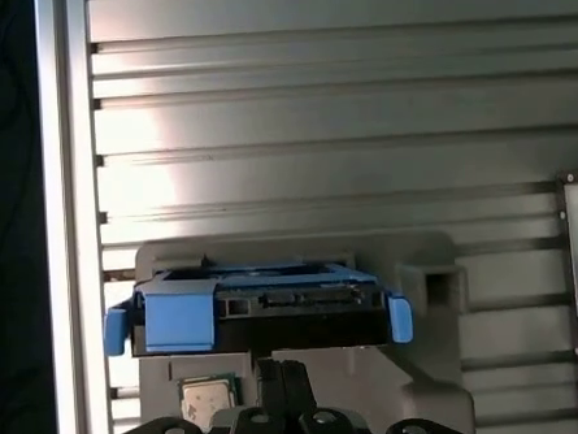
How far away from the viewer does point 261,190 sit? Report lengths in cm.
35.7
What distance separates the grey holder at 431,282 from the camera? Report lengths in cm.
34.9
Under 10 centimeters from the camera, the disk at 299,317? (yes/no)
No
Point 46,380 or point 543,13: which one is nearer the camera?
point 543,13
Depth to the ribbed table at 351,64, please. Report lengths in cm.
36.4
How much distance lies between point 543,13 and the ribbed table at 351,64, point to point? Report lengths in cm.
14.7
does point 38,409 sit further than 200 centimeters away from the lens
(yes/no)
No
